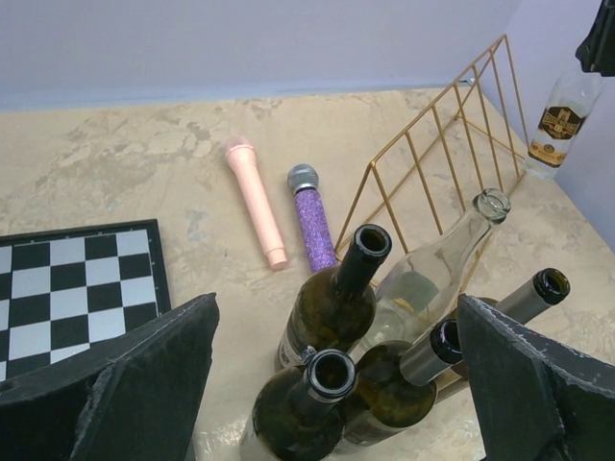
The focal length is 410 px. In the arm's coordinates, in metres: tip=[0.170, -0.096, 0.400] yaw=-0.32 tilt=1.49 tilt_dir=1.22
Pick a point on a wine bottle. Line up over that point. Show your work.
Wine bottle: pixel (390, 400)
Spot straight below the gripper: (272, 420)
Offset right in the image: about 0.095 m
Offset up in the image: about 0.023 m
Image right, in the arm's axes = (cos(yaw), sin(yaw)) = (cos(-0.32), sin(-0.32)) = (0.949, -0.315)
Image up, in the arm's axes = (-sin(yaw), cos(yaw)) = (0.315, 0.949)
Move = offset right * image right + offset up * image up = 0.095 * (0.949, -0.315) + 0.023 * (0.315, 0.949) = (0.097, -0.008) m
Goal = tip + move = (0.170, -0.096) + (0.097, -0.008) = (0.267, -0.104) m
Distance to move = sqrt(0.097^2 + (-0.008)^2) = 0.097 m
Already lined up (within 0.02 m)? 0.097 >= 0.02, so no
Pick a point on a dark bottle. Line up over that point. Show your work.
Dark bottle: pixel (543, 292)
Spot straight below the gripper: (272, 420)
Offset right in the image: about 0.196 m
Offset up in the image: about 0.090 m
Image right, in the arm's axes = (cos(yaw), sin(yaw)) = (cos(-0.32), sin(-0.32)) = (0.949, -0.315)
Image up, in the arm's axes = (-sin(yaw), cos(yaw)) = (0.315, 0.949)
Move = offset right * image right + offset up * image up = 0.196 * (0.949, -0.315) + 0.090 * (0.315, 0.949) = (0.214, 0.024) m
Goal = tip + move = (0.170, -0.096) + (0.214, 0.024) = (0.384, -0.072) m
Distance to move = sqrt(0.214^2 + 0.024^2) = 0.215 m
Already lined up (within 0.02 m)? 0.215 >= 0.02, so no
